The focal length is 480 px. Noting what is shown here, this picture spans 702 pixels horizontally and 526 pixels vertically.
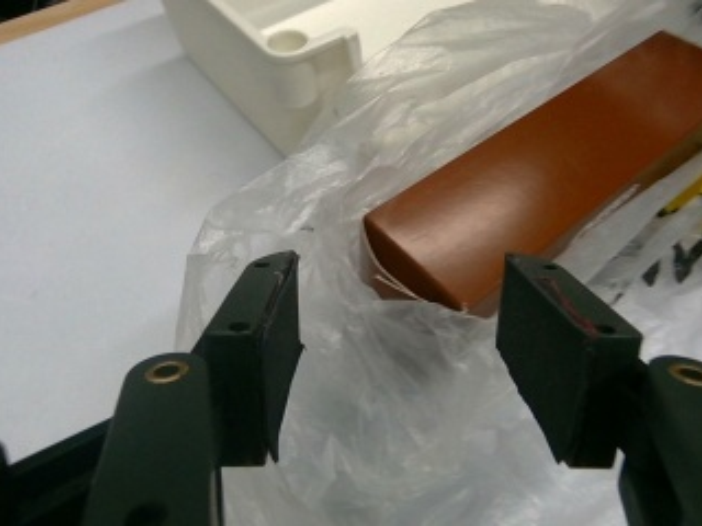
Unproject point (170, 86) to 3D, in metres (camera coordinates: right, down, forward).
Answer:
(-0.115, -0.112, 0.302)

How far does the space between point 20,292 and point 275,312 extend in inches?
7.68

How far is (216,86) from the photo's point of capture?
29.6cm

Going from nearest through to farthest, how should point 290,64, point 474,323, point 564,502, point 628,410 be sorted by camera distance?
1. point 628,410
2. point 474,323
3. point 564,502
4. point 290,64

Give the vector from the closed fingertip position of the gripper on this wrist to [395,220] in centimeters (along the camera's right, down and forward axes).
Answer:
(0.5, -2.2, 5.0)

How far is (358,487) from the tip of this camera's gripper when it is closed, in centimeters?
8.5

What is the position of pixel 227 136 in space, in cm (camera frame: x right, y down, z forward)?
(-7.1, -7.2, 27.3)

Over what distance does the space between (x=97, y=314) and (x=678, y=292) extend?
0.830ft

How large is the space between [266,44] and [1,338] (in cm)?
16.8

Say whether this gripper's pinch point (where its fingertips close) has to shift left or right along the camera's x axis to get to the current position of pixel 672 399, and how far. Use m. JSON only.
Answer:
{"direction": "right", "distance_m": 0.032}

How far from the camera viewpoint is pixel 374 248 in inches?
6.64

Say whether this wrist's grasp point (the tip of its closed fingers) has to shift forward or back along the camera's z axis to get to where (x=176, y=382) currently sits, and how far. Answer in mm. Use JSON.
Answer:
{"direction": "back", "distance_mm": 47}

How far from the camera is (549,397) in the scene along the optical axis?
0.267 ft

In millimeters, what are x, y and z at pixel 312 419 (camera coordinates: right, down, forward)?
(-14, 57, 173)

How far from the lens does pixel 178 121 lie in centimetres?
28.3

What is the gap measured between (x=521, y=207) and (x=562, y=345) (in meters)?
0.099

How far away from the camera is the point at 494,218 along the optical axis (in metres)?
0.164

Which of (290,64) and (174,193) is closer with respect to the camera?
(290,64)

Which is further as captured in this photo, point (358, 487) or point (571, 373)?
point (358, 487)

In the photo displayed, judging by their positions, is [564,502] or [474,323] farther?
[564,502]

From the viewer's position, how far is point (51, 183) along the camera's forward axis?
25.8 cm

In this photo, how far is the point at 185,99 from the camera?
0.294 meters

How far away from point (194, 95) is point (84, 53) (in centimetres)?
10.0

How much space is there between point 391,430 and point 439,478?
0.92 inches

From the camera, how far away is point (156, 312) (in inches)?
8.26

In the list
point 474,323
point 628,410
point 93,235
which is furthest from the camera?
point 93,235

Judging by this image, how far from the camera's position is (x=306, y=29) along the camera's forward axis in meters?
0.336
